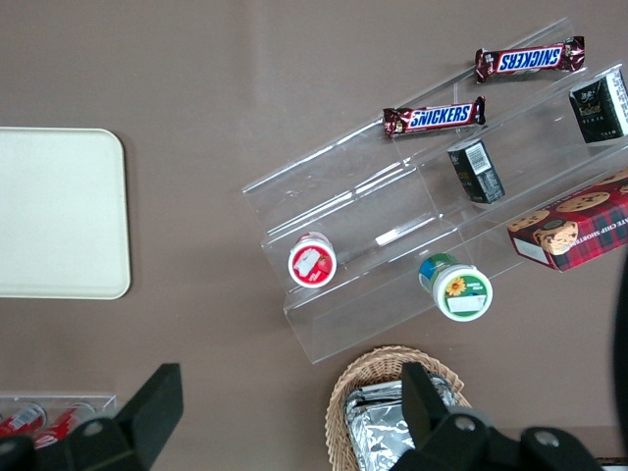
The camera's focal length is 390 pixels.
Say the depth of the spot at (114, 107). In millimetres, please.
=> 555 mm
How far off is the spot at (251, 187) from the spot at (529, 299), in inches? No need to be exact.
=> 18 in
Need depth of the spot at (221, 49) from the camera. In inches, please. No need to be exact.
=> 21 in
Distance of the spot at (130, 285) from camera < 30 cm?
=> no
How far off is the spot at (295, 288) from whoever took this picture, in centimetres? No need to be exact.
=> 56 cm
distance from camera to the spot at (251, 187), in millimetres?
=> 564 mm
